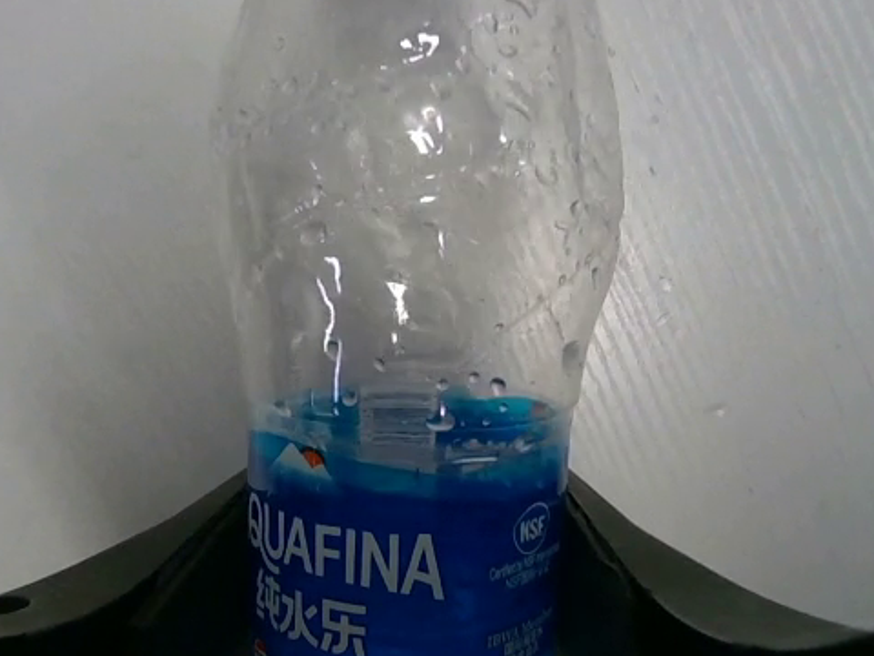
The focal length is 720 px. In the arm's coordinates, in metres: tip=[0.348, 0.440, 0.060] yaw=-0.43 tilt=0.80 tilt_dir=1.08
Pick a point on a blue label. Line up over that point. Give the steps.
Blue label: at (406, 580)
Where the gripper would land: (411, 478)
Error right in the picture ≈ -0.001 m
Error up in the picture ≈ -0.004 m
Picture right, in the arm's axes = (cos(yaw), sin(yaw)) = (cos(-0.43), sin(-0.43)) = (0.909, -0.417)
Picture up, in the arm's axes = (-sin(yaw), cos(yaw)) = (0.417, 0.909)
Move = error right × picture right + error up × picture up = -0.001 × (0.909, -0.417) + (-0.004) × (0.417, 0.909) = (-0.003, -0.003) m
Goal = tip + move = (0.348, 0.440) + (-0.003, -0.003) = (0.345, 0.437) m
Distance to move = √((-0.003)² + (-0.003)²) = 0.004 m
Lined up already (within 0.02 m)? 0.004 < 0.02, so yes
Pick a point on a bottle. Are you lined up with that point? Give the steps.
Bottle: at (417, 119)
Where the gripper would land: (411, 478)
Error right in the picture ≈ 0.001 m
Error up in the picture ≈ 0.076 m
Picture right, in the arm's axes = (cos(yaw), sin(yaw)) = (cos(-0.43), sin(-0.43)) = (0.909, -0.417)
Picture up, in the arm's axes = (-sin(yaw), cos(yaw)) = (0.417, 0.909)
Move = error right × picture right + error up × picture up = 0.001 × (0.909, -0.417) + 0.076 × (0.417, 0.909) = (0.033, 0.069) m
Goal = tip + move = (0.348, 0.440) + (0.033, 0.069) = (0.381, 0.509) m
Distance to move = √(0.033² + 0.069²) = 0.076 m
Lined up (within 0.02 m)? 0.076 ≥ 0.02, so no
